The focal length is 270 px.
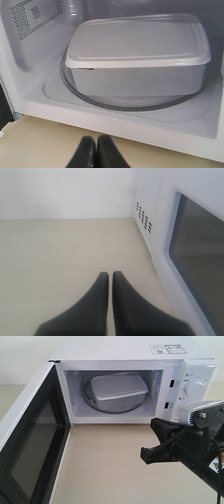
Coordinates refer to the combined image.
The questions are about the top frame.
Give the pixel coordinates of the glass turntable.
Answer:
(141,105)

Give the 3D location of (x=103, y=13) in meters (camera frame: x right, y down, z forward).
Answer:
(-0.019, -0.154, 0.583)

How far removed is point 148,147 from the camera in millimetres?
372

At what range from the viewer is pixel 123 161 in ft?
0.306

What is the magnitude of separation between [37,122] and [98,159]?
0.362 meters

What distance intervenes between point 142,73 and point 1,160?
23.2 cm

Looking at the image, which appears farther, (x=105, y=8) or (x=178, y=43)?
(x=105, y=8)

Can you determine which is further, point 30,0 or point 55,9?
point 55,9

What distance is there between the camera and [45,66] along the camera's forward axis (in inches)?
18.28

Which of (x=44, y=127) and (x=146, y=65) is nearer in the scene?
(x=146, y=65)

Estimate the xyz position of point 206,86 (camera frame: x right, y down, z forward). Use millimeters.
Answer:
(128, 4, 374)

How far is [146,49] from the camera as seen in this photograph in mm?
350

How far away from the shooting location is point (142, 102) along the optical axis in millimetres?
363

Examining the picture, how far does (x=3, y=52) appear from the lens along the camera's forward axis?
1.196 feet

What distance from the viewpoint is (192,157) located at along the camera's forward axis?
1.155 ft

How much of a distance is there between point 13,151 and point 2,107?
0.217 ft

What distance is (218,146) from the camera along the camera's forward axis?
30.7 cm

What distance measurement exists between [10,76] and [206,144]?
0.901 feet
